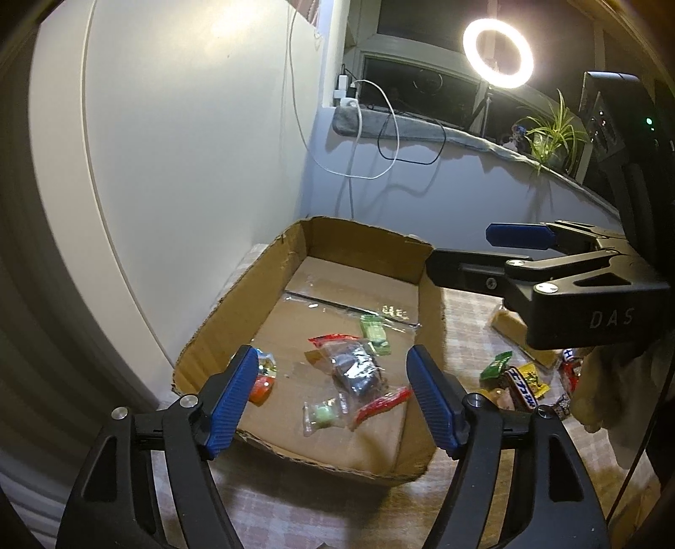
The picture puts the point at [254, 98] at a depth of 25.8cm.
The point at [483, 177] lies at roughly 60.2cm from the camera.
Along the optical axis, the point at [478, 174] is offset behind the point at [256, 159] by 27.7cm.
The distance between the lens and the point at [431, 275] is 12.0cm.
